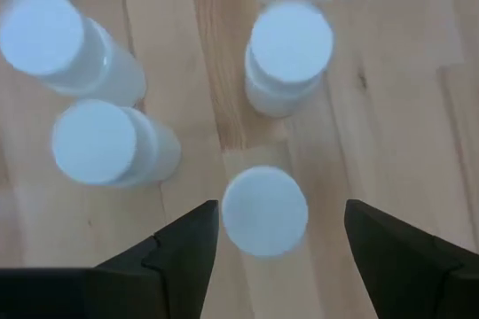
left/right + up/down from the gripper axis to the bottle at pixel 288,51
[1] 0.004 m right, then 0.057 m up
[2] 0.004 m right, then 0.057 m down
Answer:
1
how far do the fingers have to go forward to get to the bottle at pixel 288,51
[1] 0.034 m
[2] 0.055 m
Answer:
1
